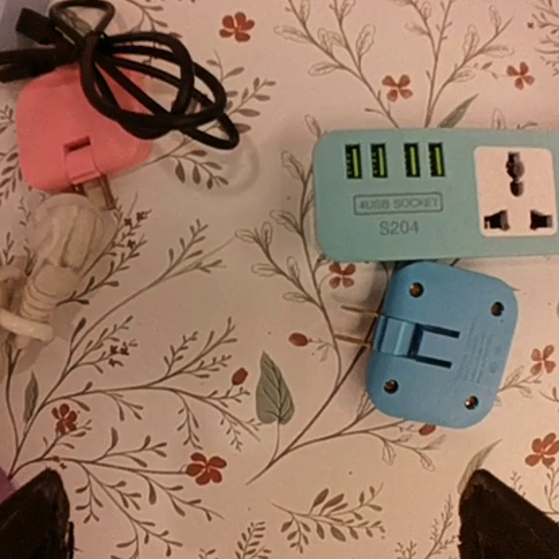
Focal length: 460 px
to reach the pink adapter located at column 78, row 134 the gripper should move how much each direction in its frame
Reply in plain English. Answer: To get to the pink adapter located at column 78, row 134: 8.3cm to the left, 6.2cm up and 13.4cm forward.
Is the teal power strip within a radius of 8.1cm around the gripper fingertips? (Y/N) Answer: N
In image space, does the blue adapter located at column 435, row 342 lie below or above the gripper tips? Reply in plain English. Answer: The blue adapter located at column 435, row 342 appears above the gripper tips in the picture.
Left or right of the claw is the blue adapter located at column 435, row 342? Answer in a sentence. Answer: For the blue adapter located at column 435, row 342, it's right.
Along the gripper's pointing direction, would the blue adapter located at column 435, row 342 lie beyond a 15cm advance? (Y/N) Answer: N
